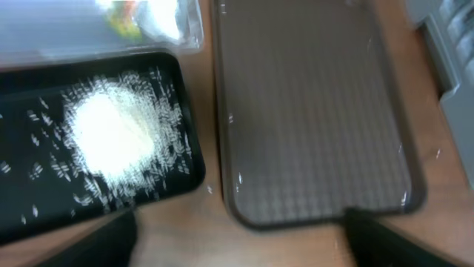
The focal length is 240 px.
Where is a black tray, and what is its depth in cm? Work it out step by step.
Position in the image: (43, 193)
Edge pixels: (67, 64), (104, 212)
Size in the image = sqrt((104 - 67)^2 + (212 - 64)^2) = 153 px
Real size: about 18.1 cm
Depth = focal length * real size / size in the image = 240 * 18.1 / 153 = 28.4 cm
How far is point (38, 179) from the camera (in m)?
0.276
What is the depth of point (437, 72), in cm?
42.9
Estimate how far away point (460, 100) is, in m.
0.386
